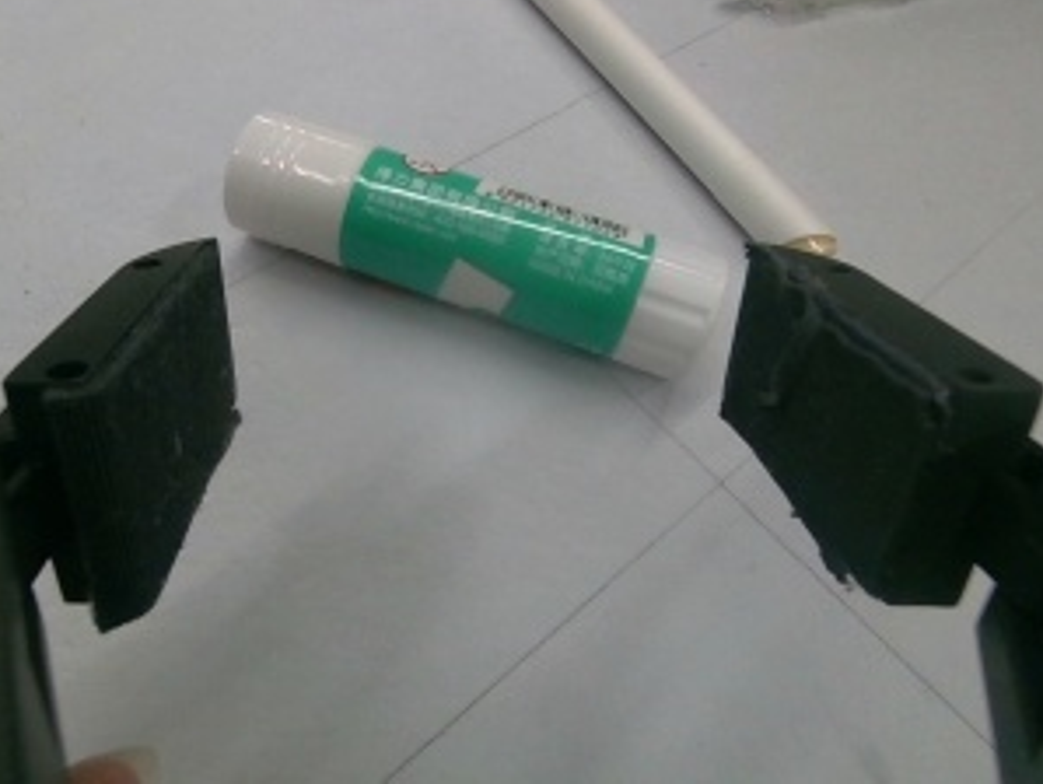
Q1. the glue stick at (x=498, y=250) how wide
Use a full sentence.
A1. The width across the glue stick at (x=498, y=250) works out to 24 millimetres.

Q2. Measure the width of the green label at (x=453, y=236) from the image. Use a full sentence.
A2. The green label at (x=453, y=236) measures 23 millimetres across.

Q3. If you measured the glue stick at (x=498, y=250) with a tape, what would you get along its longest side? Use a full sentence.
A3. The longest measurement of the glue stick at (x=498, y=250) is around 95 millimetres.

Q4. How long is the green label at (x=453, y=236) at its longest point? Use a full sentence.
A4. In real life, the green label at (x=453, y=236) is about 56 millimetres long.

